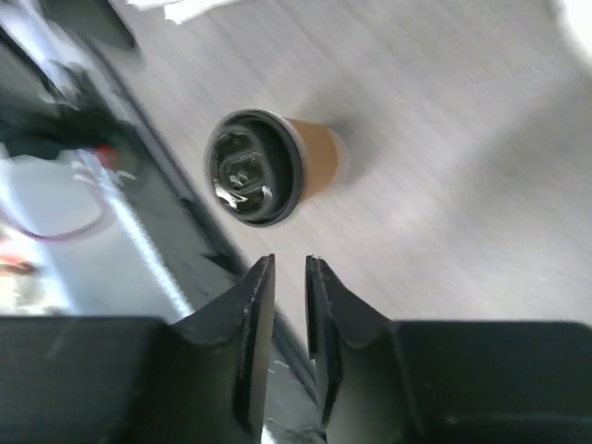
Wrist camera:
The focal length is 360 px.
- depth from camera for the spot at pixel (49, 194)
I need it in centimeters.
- It's 71.2 cm away.
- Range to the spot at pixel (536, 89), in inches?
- Somewhere near 9.6 in.
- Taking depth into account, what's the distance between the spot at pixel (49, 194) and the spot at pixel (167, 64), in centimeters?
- Approximately 45.1 cm.
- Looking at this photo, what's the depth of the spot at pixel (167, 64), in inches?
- Roughly 17.4 in.
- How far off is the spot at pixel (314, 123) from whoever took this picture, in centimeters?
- About 34.5 cm from the camera.
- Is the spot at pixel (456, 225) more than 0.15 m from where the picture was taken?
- yes
